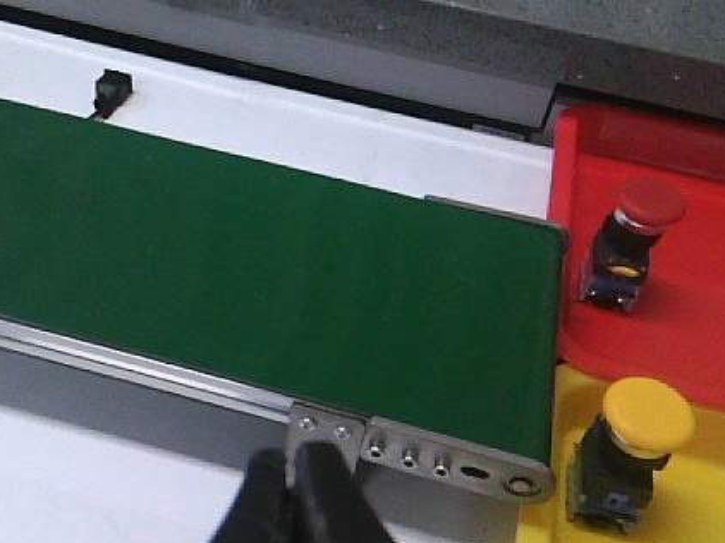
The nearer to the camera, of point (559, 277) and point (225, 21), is point (559, 277).
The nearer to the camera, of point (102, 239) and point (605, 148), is point (102, 239).
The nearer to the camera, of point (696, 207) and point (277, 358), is point (277, 358).
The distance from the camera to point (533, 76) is 0.59 m.
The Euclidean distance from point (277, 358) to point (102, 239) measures 0.11 m.
